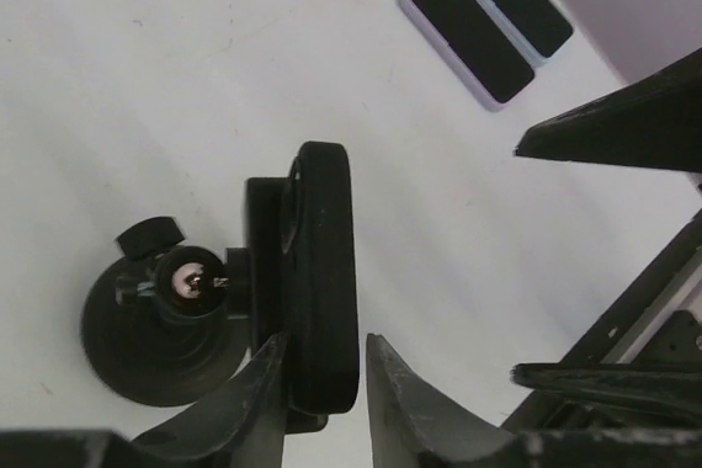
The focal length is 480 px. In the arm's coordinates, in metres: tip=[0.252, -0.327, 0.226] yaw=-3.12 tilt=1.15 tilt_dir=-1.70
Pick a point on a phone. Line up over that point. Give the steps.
Phone: pixel (453, 21)
Where the gripper would land: (327, 335)
Error right in the picture ≈ 0.190 m
Error up in the picture ≈ 0.335 m
Picture right, in the arm's axes = (cos(yaw), sin(yaw)) = (cos(-3.12), sin(-3.12)) = (-1.000, -0.022)
Picture up, in the arm's axes = (-sin(yaw), cos(yaw)) = (0.022, -1.000)
Move = error right · picture right + error up · picture up = 0.190 · (-1.000, -0.022) + 0.335 · (0.022, -1.000) = (-0.183, -0.339) m
Goal = tip + move = (0.252, -0.327) + (-0.183, -0.339) = (0.069, -0.666) m
Distance to move = √((-0.183)² + (-0.339)²) = 0.385 m
Lined up already (within 0.02 m)? 0.385 ≥ 0.02, so no
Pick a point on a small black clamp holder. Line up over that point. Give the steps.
Small black clamp holder: pixel (201, 333)
Where the gripper would land: (327, 335)
Error right in the picture ≈ -0.029 m
Error up in the picture ≈ 0.026 m
Picture right, in the arm's axes = (cos(yaw), sin(yaw)) = (cos(-3.12), sin(-3.12)) = (-1.000, -0.022)
Picture up, in the arm's axes = (-sin(yaw), cos(yaw)) = (0.022, -1.000)
Move = error right · picture right + error up · picture up = -0.029 · (-1.000, -0.022) + 0.026 · (0.022, -1.000) = (0.030, -0.025) m
Goal = tip + move = (0.252, -0.327) + (0.030, -0.025) = (0.282, -0.352) m
Distance to move = √(0.030² + (-0.025)²) = 0.039 m
Lined up already (within 0.02 m)? 0.039 ≥ 0.02, so no
